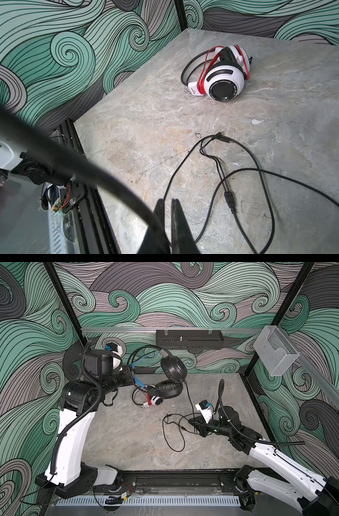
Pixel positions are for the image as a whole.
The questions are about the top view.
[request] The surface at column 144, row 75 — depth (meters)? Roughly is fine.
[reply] 0.63 m, roughly.
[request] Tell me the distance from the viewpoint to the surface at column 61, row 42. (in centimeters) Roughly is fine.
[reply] 52 cm or so.
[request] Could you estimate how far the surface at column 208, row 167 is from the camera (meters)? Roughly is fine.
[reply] About 0.33 m from the camera.
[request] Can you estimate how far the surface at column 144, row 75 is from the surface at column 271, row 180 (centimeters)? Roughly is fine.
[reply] Just about 57 cm.
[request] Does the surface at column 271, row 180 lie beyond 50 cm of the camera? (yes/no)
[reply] no
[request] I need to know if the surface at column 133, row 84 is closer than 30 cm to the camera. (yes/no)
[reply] no
